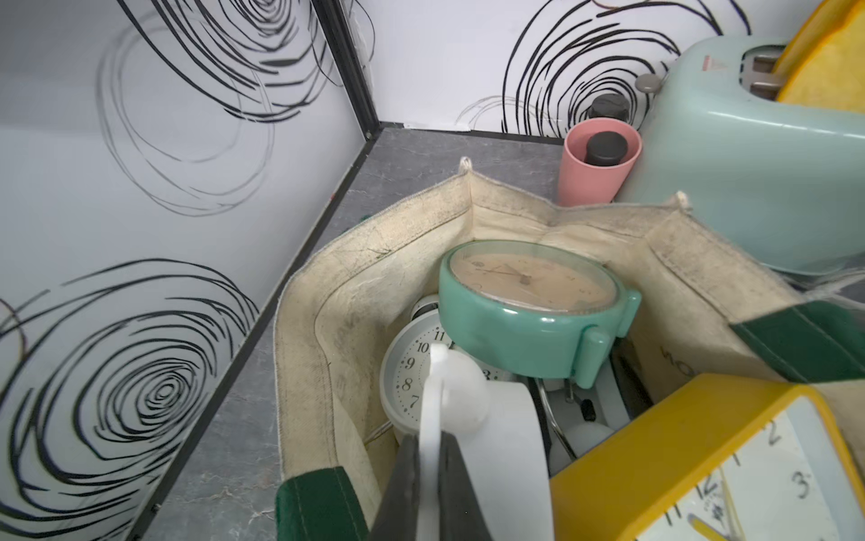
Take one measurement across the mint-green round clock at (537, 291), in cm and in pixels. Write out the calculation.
Real span: about 8.8 cm
Opposite edges: (518, 373), (549, 246)
Apparent span = sqrt((549 - 518)^2 + (373 - 246)^2) = 131 px
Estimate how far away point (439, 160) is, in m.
0.522
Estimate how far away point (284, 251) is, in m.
0.514
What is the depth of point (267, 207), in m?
0.467
